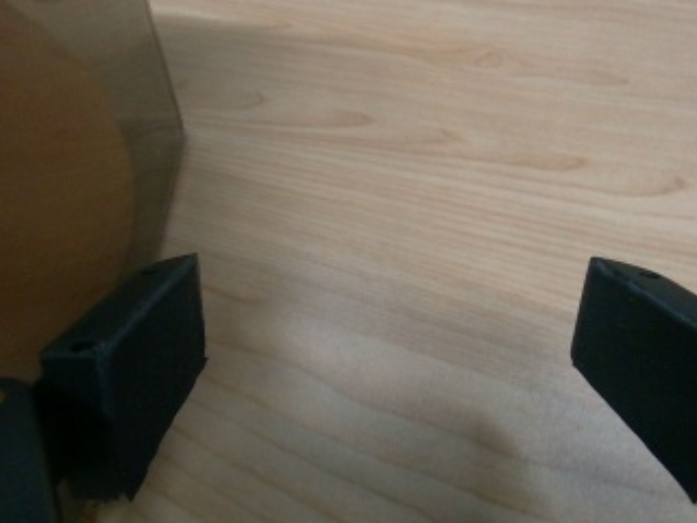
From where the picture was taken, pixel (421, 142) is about nineteen centimetres away.
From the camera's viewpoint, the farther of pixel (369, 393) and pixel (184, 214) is pixel (184, 214).
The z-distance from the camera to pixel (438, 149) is eighteen centimetres.
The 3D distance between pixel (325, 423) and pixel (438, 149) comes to eleven centimetres.
